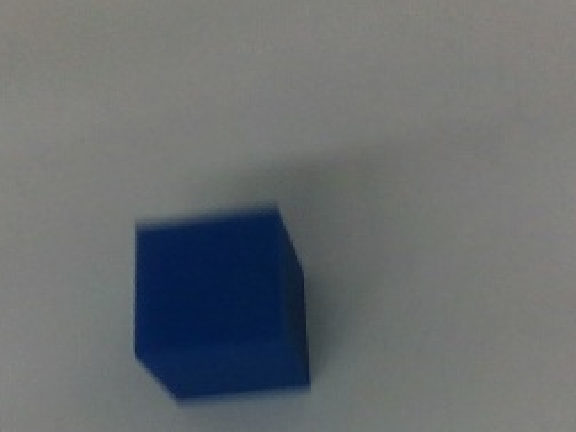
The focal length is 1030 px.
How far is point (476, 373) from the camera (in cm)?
36.3
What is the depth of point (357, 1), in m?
0.436
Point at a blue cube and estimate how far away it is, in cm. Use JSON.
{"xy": [220, 277], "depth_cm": 33.8}
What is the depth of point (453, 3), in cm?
42.6
